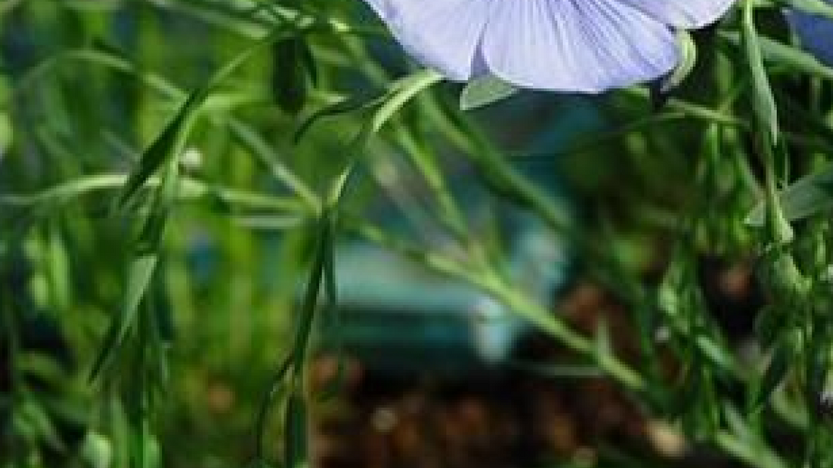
(1) Estimate the distance between the camera and the veined petal @ (571, 35).
Solution: around 348 mm
